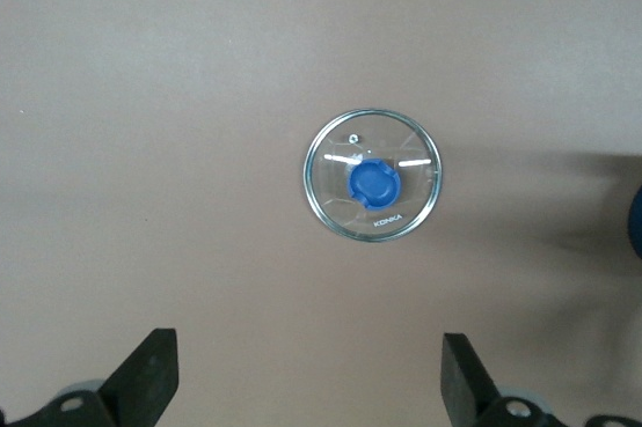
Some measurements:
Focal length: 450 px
Seen from the gripper's frame, the fingertips reach the lid @ [372, 174] by moving 5 centimeters right, 5 centimeters up and 37 centimeters forward.
